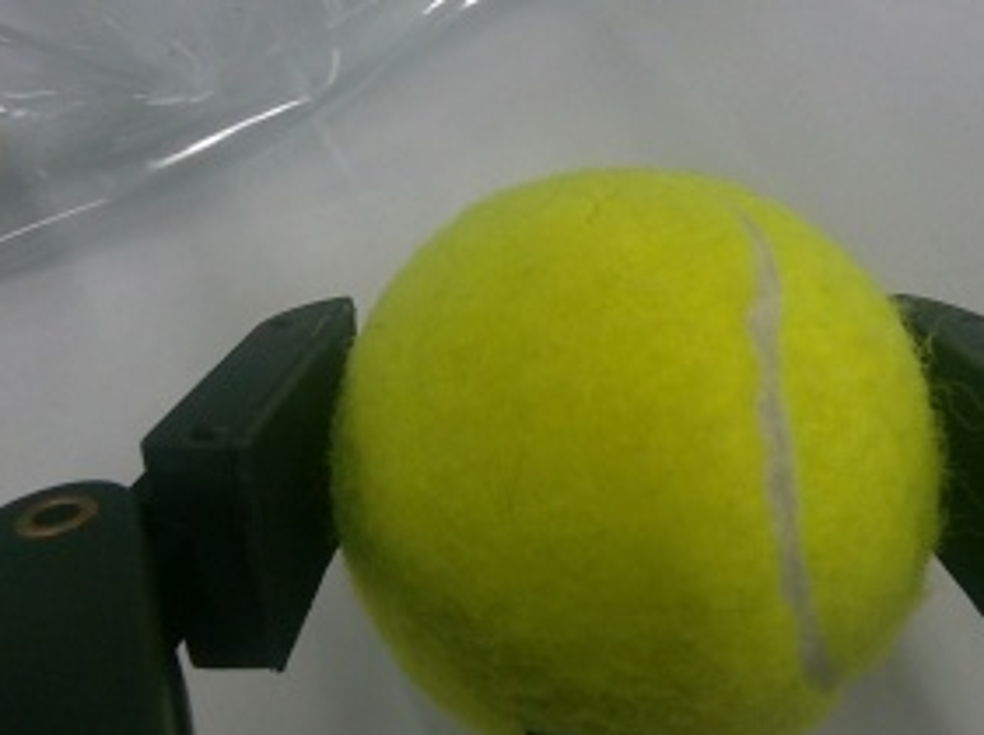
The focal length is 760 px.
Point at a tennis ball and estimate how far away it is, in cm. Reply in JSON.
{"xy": [639, 446], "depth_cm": 6.4}
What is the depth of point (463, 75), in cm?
15.1
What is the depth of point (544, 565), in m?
0.06
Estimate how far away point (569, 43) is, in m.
0.15
